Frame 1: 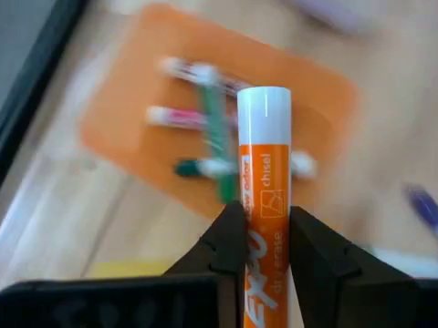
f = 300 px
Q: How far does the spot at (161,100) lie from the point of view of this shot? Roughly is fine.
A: 30 cm
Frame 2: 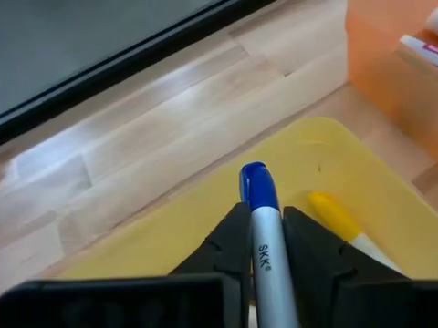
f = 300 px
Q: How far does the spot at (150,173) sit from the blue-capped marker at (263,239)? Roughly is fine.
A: 17 cm
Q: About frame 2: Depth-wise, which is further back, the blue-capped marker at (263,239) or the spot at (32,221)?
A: the spot at (32,221)
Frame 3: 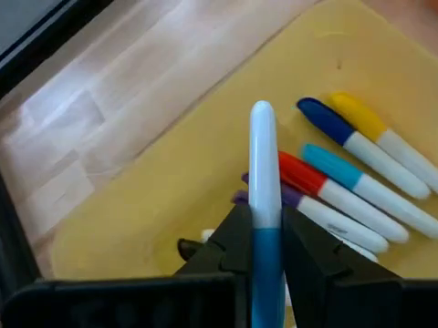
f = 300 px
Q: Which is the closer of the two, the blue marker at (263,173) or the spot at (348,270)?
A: the spot at (348,270)
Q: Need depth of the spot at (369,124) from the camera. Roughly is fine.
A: 16 cm
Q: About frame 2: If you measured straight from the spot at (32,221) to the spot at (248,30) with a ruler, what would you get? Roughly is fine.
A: 26 cm
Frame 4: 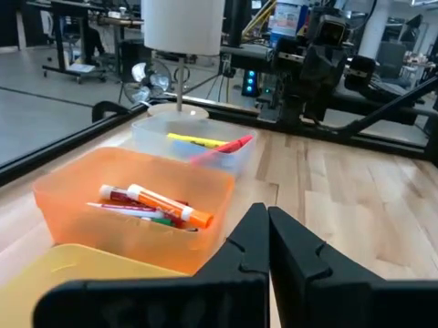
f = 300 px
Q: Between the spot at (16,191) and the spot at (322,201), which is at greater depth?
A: the spot at (322,201)
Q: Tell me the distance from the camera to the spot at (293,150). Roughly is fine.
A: 60 cm
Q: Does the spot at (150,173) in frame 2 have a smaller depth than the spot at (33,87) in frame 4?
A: yes
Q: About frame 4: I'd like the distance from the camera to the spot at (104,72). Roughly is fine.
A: 361 cm
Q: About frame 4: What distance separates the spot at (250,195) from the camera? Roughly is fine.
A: 45 cm
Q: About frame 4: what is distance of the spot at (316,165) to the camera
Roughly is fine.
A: 55 cm
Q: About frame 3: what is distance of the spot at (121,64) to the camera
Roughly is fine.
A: 25 cm
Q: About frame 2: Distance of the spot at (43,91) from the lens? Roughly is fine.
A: 29 cm
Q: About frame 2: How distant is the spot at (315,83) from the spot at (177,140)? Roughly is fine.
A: 13 cm
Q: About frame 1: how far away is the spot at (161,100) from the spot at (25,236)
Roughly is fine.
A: 20 cm
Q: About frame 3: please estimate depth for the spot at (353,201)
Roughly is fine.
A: 16 cm
